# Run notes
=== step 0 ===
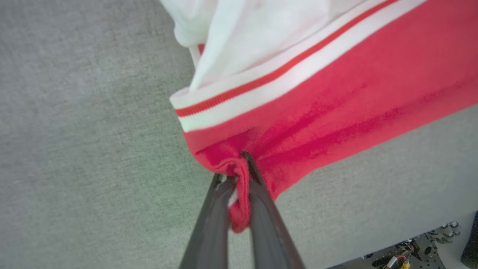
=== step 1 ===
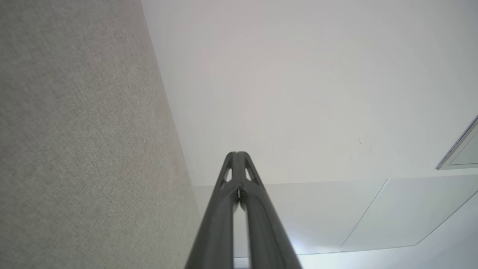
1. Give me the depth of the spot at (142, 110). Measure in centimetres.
27.2 cm
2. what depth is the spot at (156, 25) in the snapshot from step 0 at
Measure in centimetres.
9.9 cm
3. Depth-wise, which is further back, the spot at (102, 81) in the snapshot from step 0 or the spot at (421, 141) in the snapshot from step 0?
the spot at (421, 141) in the snapshot from step 0
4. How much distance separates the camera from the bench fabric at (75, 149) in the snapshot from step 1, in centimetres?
15.4 cm
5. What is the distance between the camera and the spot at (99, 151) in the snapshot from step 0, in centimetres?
10.7 cm
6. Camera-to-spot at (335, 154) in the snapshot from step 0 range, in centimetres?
11.7 cm
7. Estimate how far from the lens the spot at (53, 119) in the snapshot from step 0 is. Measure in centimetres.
10.1 cm
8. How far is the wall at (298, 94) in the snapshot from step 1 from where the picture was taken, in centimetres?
53.0 cm
